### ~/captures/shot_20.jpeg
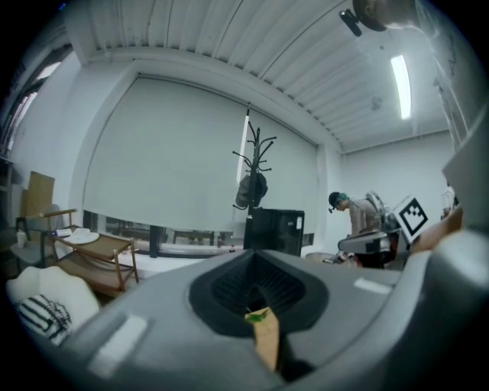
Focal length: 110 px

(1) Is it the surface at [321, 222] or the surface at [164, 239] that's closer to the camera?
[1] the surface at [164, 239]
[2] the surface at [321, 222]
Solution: [1]
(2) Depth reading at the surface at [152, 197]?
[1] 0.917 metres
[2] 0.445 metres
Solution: [1]
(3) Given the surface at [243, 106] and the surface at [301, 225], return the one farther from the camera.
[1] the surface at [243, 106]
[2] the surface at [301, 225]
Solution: [1]
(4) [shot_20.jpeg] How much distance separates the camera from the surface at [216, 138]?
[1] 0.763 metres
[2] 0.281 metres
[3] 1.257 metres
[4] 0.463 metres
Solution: [3]
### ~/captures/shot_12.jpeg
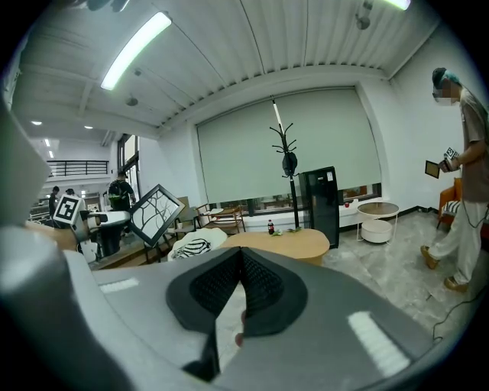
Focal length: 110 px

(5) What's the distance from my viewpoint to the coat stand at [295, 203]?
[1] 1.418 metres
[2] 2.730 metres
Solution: [1]
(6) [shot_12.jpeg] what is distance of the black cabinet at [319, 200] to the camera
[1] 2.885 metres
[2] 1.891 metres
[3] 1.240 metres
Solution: [3]
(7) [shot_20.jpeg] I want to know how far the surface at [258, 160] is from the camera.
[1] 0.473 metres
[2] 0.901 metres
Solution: [2]
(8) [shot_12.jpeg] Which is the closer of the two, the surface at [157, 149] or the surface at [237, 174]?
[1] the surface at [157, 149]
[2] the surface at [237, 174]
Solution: [2]
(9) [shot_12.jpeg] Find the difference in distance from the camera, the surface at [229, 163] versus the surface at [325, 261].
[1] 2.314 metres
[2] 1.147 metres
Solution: [2]
